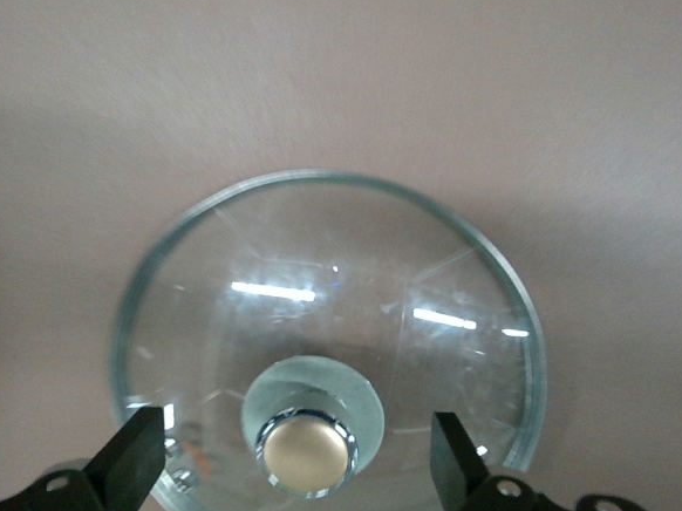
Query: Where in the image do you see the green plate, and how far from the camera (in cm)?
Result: I don't see the green plate anywhere in the frame.
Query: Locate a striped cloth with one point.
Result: There isn't a striped cloth in this view.
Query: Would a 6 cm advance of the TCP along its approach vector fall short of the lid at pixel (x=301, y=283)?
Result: yes
